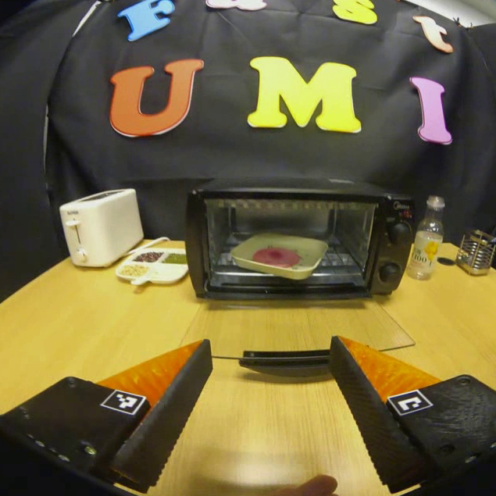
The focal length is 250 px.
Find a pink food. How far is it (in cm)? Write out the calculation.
Position in the image: (279, 257)
Edge pixels: (254, 253), (299, 260)
Apparent size = sqrt((299 - 254)**2 + (260 - 253)**2) = 46 px
True size ~ 7.4 cm
Distance = focal length * true size / apparent size = 250 * 7.4 / 46 = 40.2 cm
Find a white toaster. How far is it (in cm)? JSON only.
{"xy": [101, 226], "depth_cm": 42.4}
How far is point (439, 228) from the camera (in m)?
0.41
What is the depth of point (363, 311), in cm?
35.6
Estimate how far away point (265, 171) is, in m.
0.67
